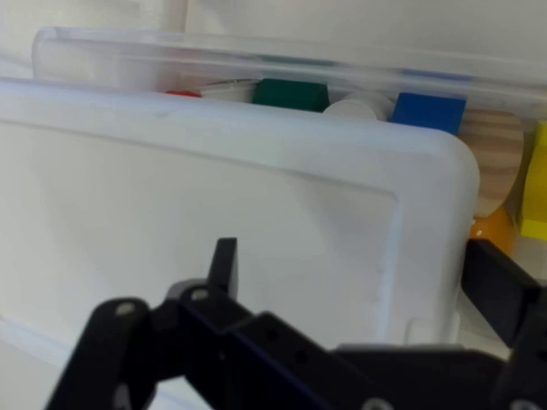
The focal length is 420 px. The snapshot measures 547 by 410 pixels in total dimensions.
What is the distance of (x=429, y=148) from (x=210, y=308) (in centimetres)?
9.3

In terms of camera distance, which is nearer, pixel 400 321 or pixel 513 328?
pixel 513 328

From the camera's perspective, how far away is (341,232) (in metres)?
0.17

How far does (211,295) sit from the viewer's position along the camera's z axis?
4.54 inches

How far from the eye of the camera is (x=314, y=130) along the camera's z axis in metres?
0.16

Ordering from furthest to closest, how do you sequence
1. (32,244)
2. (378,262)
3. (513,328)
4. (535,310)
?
1. (32,244)
2. (378,262)
3. (513,328)
4. (535,310)

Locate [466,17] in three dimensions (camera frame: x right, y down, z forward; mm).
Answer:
(112, -109, 244)

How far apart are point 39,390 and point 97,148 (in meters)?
0.51

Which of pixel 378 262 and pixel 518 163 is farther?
pixel 518 163

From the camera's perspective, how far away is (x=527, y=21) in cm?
23.3

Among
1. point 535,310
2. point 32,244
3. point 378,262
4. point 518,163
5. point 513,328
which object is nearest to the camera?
point 535,310

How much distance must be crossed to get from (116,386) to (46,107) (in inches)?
6.70

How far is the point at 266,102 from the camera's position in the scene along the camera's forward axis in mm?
265

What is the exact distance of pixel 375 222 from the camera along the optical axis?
0.16 metres

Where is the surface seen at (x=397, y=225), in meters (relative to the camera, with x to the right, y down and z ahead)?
(0.047, 0.008, 0.158)

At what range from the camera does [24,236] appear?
248mm

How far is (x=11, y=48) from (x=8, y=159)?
0.773 ft

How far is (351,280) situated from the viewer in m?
0.17

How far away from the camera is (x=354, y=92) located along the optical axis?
10.53 inches

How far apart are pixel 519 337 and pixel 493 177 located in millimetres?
159

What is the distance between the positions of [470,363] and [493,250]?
0.214 feet

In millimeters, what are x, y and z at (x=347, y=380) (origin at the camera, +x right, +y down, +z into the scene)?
(13, 32, 76)

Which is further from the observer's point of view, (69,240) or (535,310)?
(69,240)
